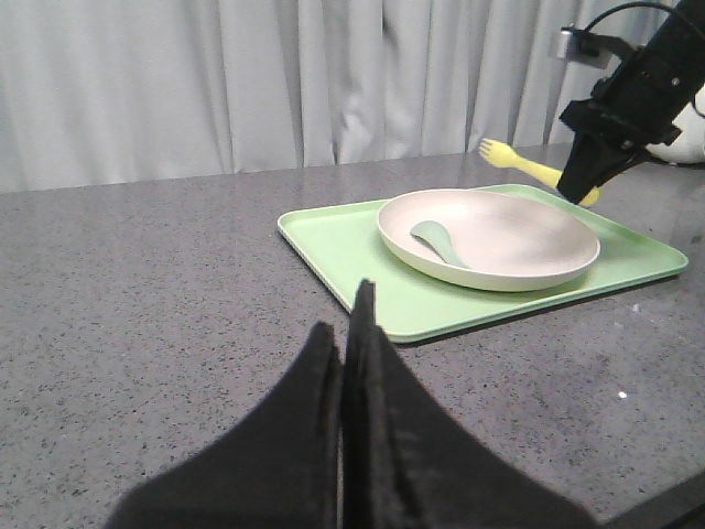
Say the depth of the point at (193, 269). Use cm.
51.6
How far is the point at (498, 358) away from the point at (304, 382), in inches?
13.5
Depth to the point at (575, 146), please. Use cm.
49.6
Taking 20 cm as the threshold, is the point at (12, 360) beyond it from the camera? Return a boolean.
True
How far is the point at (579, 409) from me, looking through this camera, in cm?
36.1
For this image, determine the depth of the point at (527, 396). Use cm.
37.0
